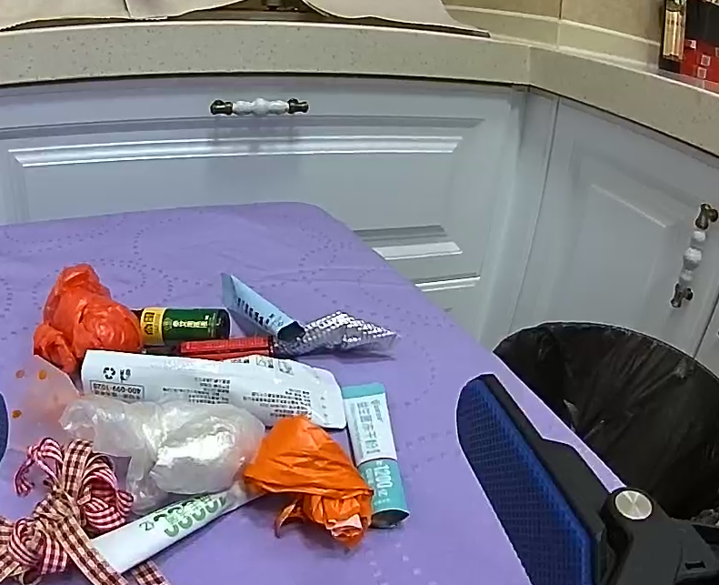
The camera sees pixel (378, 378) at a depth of 0.318 meters.
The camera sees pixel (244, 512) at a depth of 0.227 meters.
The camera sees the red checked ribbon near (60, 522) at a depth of 0.174 meters.
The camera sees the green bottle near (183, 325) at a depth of 0.308 meters.
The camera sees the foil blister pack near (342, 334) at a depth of 0.319 meters.
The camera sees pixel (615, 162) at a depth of 0.651 meters.
